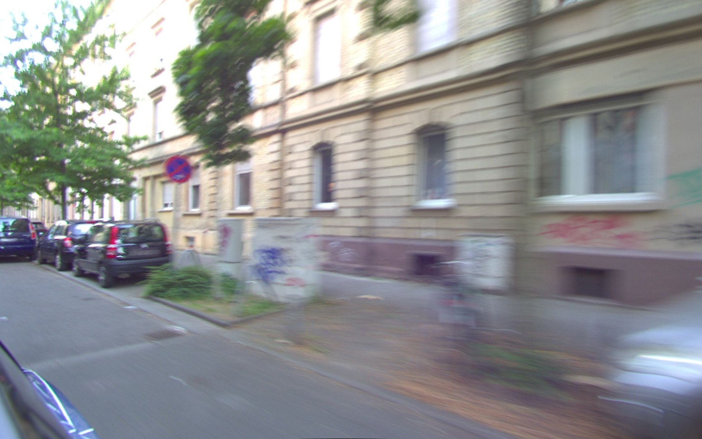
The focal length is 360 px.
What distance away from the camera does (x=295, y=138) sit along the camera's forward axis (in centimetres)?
1101

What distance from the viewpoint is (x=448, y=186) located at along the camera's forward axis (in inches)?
336

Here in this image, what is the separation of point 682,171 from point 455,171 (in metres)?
3.93

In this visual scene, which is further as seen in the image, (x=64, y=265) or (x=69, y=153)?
(x=69, y=153)

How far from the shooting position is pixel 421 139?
892cm

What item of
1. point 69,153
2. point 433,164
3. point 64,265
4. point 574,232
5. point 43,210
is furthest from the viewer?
point 43,210

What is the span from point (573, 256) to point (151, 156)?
19002 millimetres

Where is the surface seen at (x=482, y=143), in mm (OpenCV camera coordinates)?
(2797, -1489, 7443)

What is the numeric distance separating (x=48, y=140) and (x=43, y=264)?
5.53 m

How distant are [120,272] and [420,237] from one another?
6.89 metres

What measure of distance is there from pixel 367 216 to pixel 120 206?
18.7 meters

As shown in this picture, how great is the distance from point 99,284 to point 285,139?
20.6 feet

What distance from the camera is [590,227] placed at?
20.5 ft

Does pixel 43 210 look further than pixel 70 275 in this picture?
Yes

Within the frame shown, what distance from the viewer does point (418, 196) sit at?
8723mm

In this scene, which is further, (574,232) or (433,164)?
(433,164)

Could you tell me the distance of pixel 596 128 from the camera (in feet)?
21.8

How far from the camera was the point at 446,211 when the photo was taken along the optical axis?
7.97m

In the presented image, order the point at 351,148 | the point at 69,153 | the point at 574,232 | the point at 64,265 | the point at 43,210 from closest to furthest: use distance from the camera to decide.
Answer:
the point at 574,232, the point at 351,148, the point at 64,265, the point at 69,153, the point at 43,210

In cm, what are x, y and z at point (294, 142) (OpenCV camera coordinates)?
(-156, -223, 1106)

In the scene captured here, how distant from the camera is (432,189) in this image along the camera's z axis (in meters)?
8.82

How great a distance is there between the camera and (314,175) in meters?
10.7

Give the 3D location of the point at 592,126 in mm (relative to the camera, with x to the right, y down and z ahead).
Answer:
(4537, -1634, 6688)
